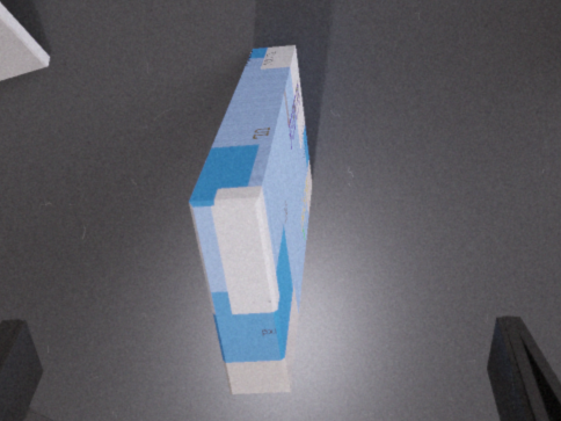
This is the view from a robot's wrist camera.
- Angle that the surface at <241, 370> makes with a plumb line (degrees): 90
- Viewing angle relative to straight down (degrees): 32
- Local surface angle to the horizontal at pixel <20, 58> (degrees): 29
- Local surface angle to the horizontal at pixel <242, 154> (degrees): 90
